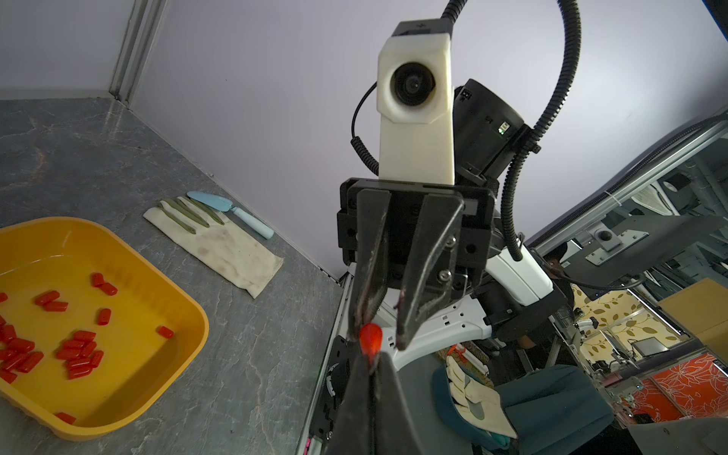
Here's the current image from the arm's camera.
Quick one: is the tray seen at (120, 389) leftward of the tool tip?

yep

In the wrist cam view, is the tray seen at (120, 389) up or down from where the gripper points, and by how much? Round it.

down by 9 inches

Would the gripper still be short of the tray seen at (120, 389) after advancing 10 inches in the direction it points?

nope

